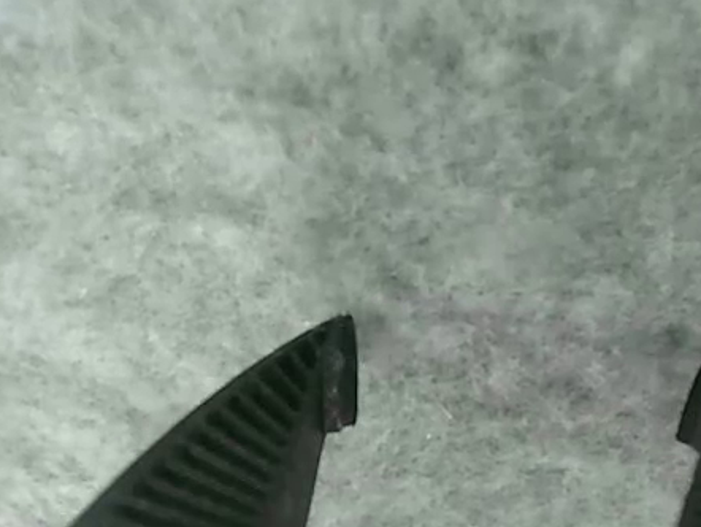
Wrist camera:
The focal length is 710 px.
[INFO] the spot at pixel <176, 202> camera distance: 0.12m
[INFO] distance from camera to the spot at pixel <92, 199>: 0.12m
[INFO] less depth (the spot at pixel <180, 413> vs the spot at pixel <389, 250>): the spot at pixel <389, 250>
